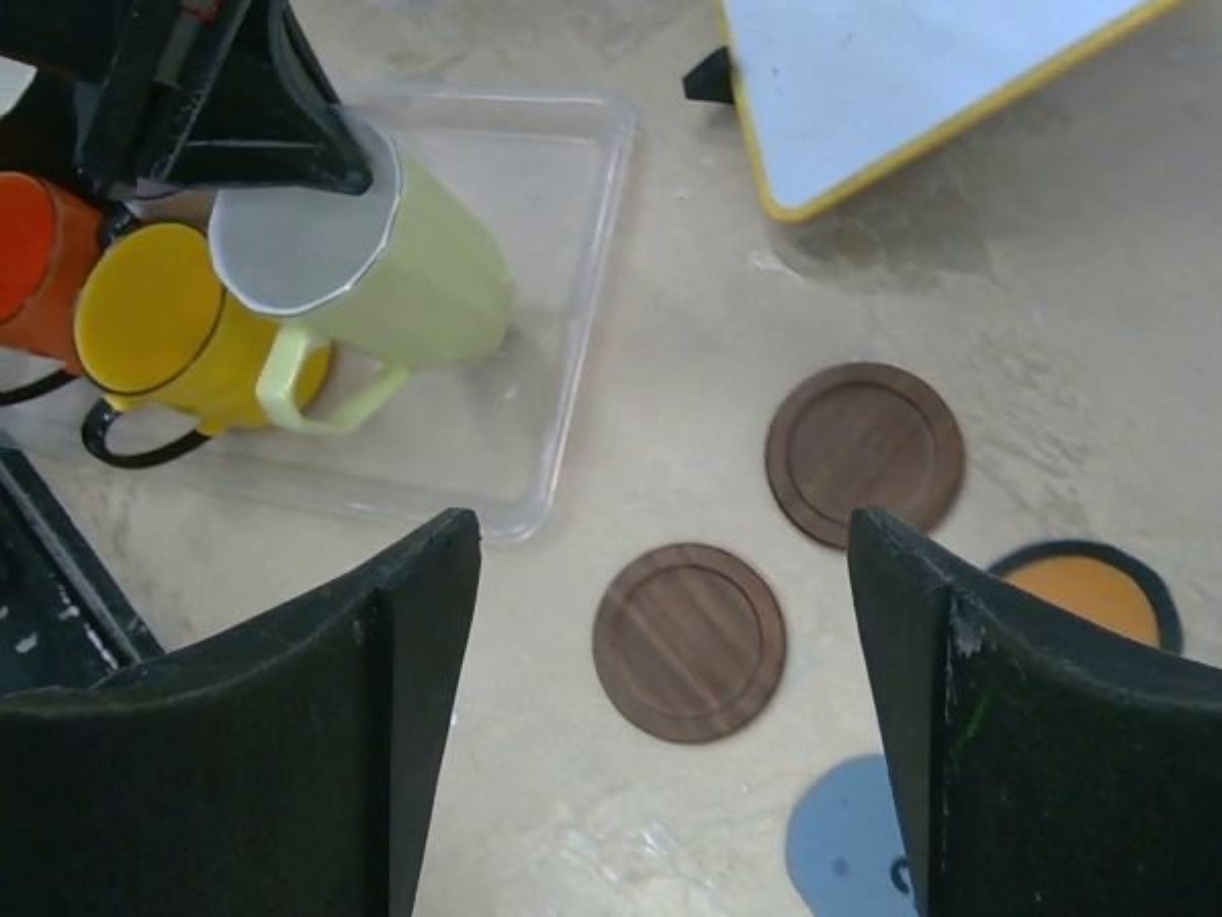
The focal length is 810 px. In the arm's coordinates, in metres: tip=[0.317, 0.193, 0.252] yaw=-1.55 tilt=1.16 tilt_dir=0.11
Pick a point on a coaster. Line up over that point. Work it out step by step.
Coaster: at (688, 635)
Spot straight below the gripper: (766, 599)
Error right in the image ≈ -0.036 m
Error up in the image ≈ -0.015 m
Image right, in the arm's axes = (cos(yaw), sin(yaw)) = (cos(-1.55), sin(-1.55)) = (0.021, -1.000)
Image up, in the arm's axes = (-sin(yaw), cos(yaw)) = (1.000, 0.021)
Move = error right · image right + error up · image up = -0.036 · (0.021, -1.000) + (-0.015) · (1.000, 0.021) = (-0.016, 0.036) m
Target = tip + move = (0.317, 0.193) + (-0.016, 0.036) = (0.301, 0.229) m
Length of the move = √((-0.016)² + 0.036²) = 0.039 m
Lined up before moving (within 0.02 m)? 0.039 ≥ 0.02, so no
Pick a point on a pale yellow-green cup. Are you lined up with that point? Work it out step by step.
Pale yellow-green cup: at (389, 273)
Spot straight below the gripper: (766, 599)
Error right in the image ≈ -0.119 m
Error up in the image ≈ 0.107 m
Image right, in the arm's axes = (cos(yaw), sin(yaw)) = (cos(-1.55), sin(-1.55)) = (0.021, -1.000)
Image up, in the arm's axes = (-sin(yaw), cos(yaw)) = (1.000, 0.021)
Move = error right · image right + error up · image up = -0.119 · (0.021, -1.000) + 0.107 · (1.000, 0.021) = (0.105, 0.121) m
Target = tip + move = (0.317, 0.193) + (0.105, 0.121) = (0.422, 0.314) m
Length of the move = √(0.105² + 0.121²) = 0.160 m
Lined up (within 0.02 m)? 0.160 ≥ 0.02, so no
